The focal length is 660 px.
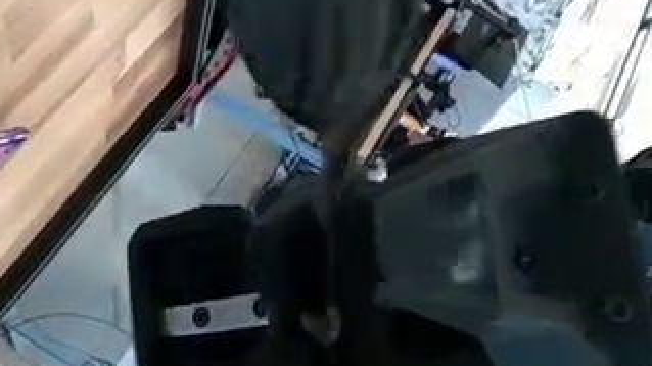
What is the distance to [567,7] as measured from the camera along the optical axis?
410.3 centimetres

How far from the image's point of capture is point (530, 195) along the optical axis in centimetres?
14.1

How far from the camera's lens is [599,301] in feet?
0.455

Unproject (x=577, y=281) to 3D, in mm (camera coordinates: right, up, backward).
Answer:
(51, -20, -140)

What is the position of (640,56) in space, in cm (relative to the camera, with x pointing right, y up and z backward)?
(178.5, 71.3, -404.5)

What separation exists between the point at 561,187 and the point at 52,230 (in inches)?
21.25

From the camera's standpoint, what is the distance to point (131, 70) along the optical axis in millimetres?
579

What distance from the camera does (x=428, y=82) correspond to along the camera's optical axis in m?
4.178

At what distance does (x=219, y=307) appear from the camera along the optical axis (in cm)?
19.4

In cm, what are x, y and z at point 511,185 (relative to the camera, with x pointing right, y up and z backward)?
(3.7, -0.1, -13.9)

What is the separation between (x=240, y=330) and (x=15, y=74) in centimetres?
29.4

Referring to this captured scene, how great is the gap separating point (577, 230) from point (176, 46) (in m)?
0.570

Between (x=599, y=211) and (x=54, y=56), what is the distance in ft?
1.279

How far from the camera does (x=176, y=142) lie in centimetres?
365.0

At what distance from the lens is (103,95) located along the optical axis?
549 mm

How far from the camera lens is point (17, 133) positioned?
1.451 ft
